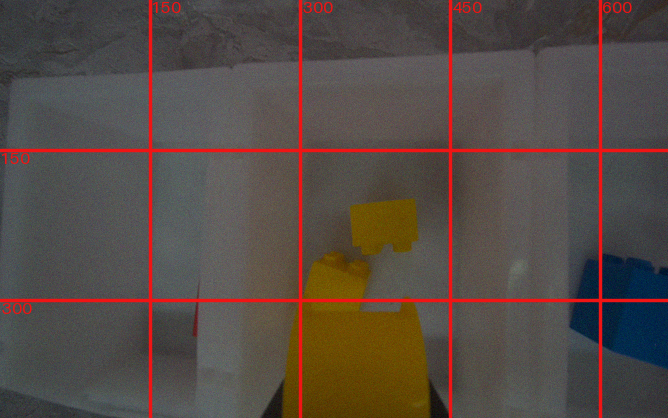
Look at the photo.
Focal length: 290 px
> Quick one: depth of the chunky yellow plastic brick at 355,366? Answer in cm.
6.4 cm
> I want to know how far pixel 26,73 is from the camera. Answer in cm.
26.7 cm
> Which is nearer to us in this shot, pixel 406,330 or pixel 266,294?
pixel 406,330
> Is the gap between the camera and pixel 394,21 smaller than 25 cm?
yes
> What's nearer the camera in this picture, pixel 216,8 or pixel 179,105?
pixel 179,105
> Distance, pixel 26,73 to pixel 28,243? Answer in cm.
19.4 cm
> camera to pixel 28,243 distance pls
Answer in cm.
15.8 cm
